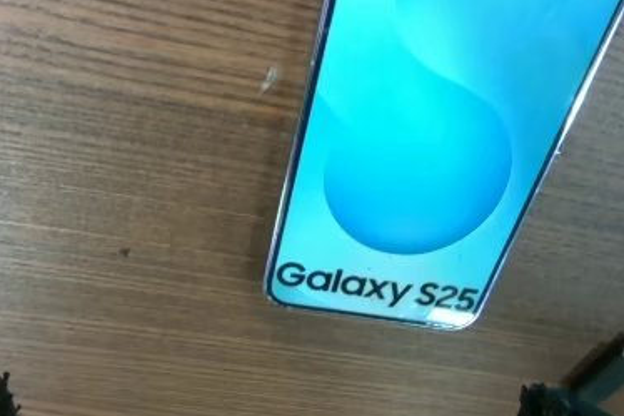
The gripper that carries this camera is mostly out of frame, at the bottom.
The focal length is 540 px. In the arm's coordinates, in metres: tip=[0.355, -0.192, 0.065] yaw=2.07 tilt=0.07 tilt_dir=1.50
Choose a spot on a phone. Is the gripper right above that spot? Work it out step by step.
Phone: at (474, 5)
Spot straight below the gripper: (261, 214)
Error right in the picture: about 0.051 m
Error up in the picture: about 0.060 m
Picture right, in the arm's axes = (cos(yaw), sin(yaw)) = (cos(2.07), sin(2.07)) = (-0.479, 0.878)
Picture up, in the arm's axes = (-sin(yaw), cos(yaw)) = (-0.878, -0.479)
Move = error right * picture right + error up * picture up = 0.051 * (-0.479, 0.878) + 0.060 * (-0.878, -0.479) = (-0.077, 0.016) m
Goal = tip + move = (0.355, -0.192) + (-0.077, 0.016) = (0.278, -0.176) m
Distance to move = sqrt((-0.077)^2 + 0.016^2) = 0.079 m
Lined up (within 0.02 m)? 0.079 >= 0.02, so no
